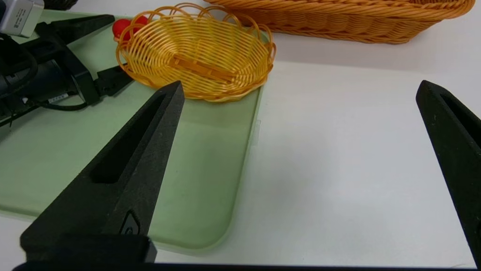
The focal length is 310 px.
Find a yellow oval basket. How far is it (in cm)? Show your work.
Position in the image: (198, 49)
Opposite edges: (118, 38), (272, 64)
Apparent span = √((272 - 118)² + (64 - 38)²) = 156 px
Actual span ≈ 18.3 cm
Distance = focal length × actual span / apparent span = 310 × 18.3 / 156 = 36.4 cm
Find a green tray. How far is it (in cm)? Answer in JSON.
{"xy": [32, 156], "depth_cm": 34.4}
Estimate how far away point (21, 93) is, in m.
0.309
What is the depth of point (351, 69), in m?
0.375
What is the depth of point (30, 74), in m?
0.302
